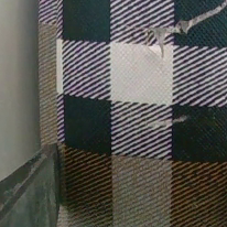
[INFO] distance the checkered case at pixel [149, 88] to pixel [7, 166] (metres): 0.06
[INFO] camera range to the checkered case at pixel [149, 88] (metres): 0.12
[INFO] estimated depth of pixel [31, 186] (metres): 0.11
[INFO] closer one (pixel [71, 220], pixel [167, 23]): pixel [167, 23]
[INFO] camera range to pixel [220, 129] (metres): 0.12
[INFO] pixel [7, 166] distance from viewpoint (metres): 0.16
[INFO] distance from camera to pixel [54, 62] (metres): 0.14
[INFO] 3D dist pixel [71, 220] to pixel [222, 28] (metres): 0.08
